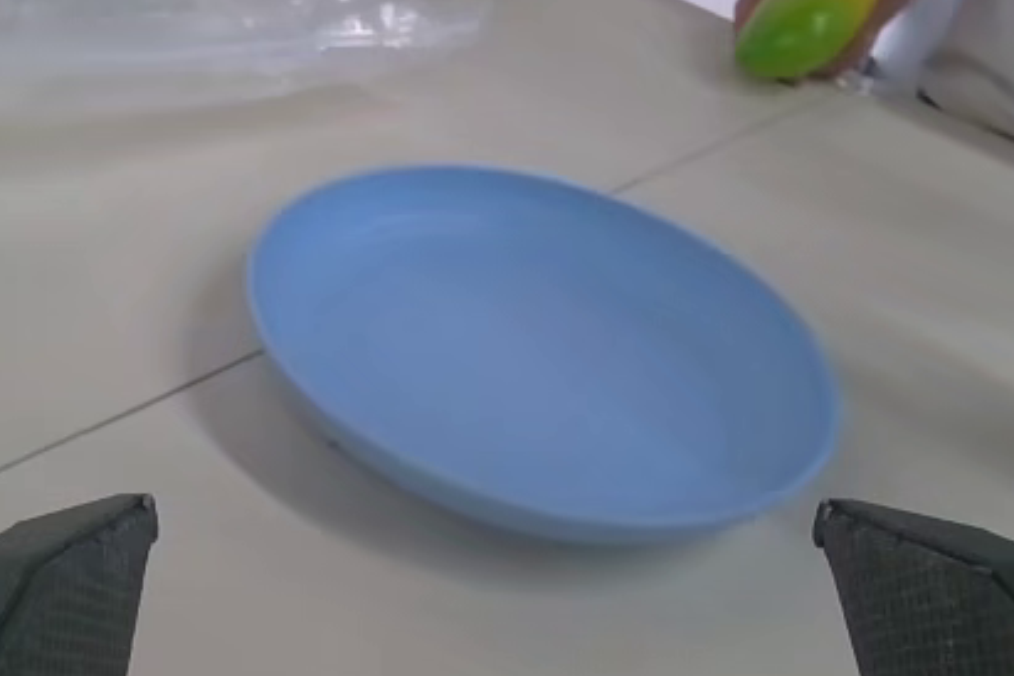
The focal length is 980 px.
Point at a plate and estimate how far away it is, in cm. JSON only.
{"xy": [541, 346], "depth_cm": 33.1}
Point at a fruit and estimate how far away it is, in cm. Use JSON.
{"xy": [810, 20], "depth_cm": 59.4}
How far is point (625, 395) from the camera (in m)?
0.319
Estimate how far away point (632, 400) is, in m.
0.317
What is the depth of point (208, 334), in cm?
31.1
